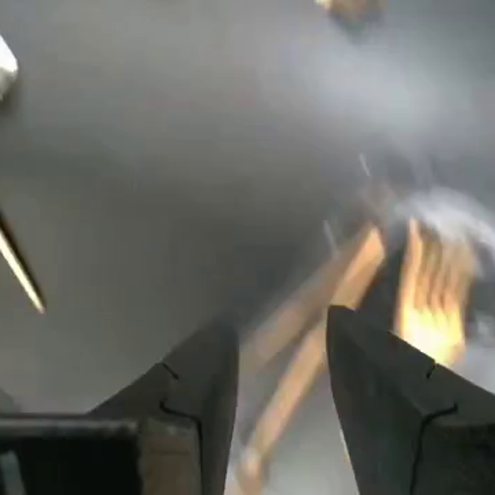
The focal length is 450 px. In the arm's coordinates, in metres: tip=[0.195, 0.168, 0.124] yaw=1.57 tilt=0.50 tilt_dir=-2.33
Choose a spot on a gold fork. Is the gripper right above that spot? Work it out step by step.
Gold fork: at (429, 297)
Spot straight below the gripper: (352, 279)
Gap right in the image ≈ 0.036 m
Gap up in the image ≈ -0.008 m
Image right, in the arm's axes = (cos(yaw), sin(yaw)) = (cos(1.57), sin(1.57)) = (0.001, 1.000)
Image up, in the arm's axes = (-sin(yaw), cos(yaw)) = (-1.000, 0.001)
Move = gap right · image right + gap up · image up = 0.036 · (0.001, 1.000) + (-0.008) · (-1.000, 0.001) = (0.008, 0.036) m
Target = tip + move = (0.195, 0.168) + (0.008, 0.036) = (0.203, 0.204) m
Distance to move = √(0.008² + 0.036²) = 0.037 m
Lined up (within 0.02 m)? 0.037 ≥ 0.02, so no
